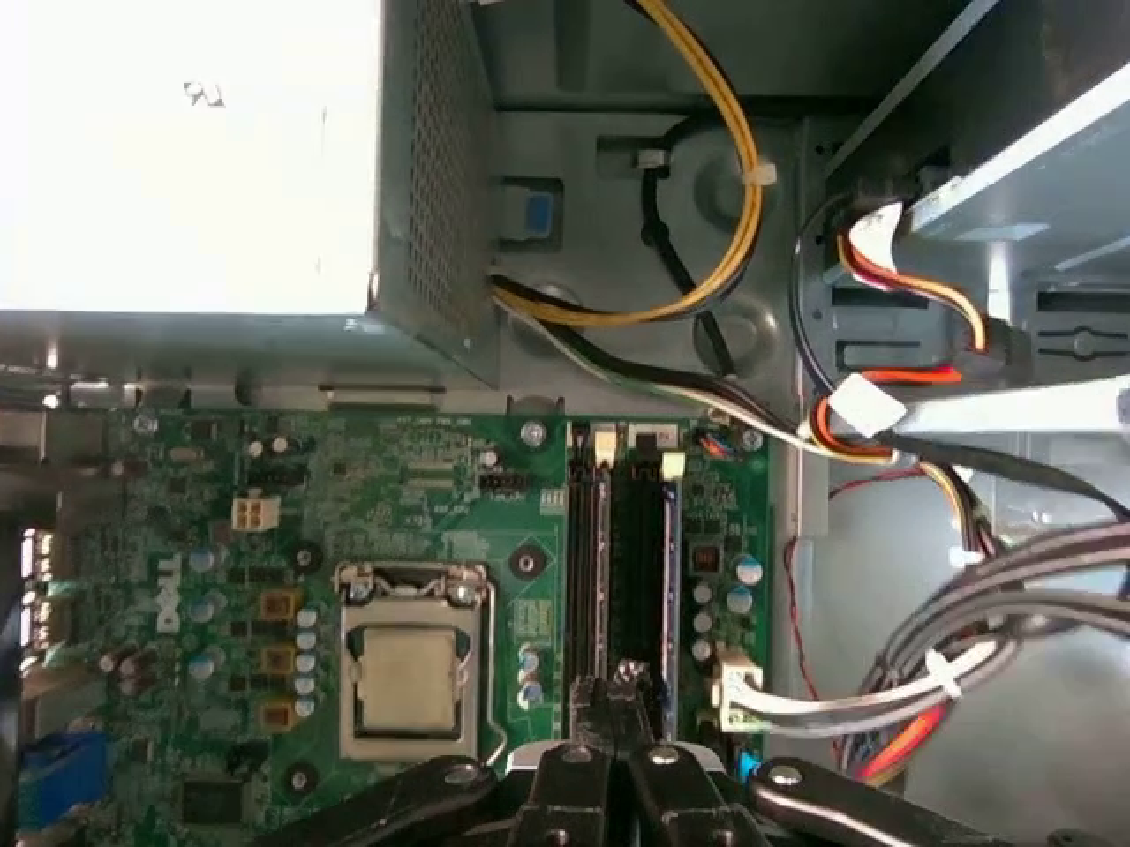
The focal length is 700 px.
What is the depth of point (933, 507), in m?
0.25
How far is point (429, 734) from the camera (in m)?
0.23
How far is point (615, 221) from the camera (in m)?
0.25
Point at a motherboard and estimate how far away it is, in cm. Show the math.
Position in the image: (323, 600)
Opposite edges: (48, 629), (768, 629)
Size in pixels = 768 - 48 = 720 px
True size: about 24.2 cm
Depth = focal length * true size / size in pixels = 700 * 24.2 / 720 = 23.5 cm
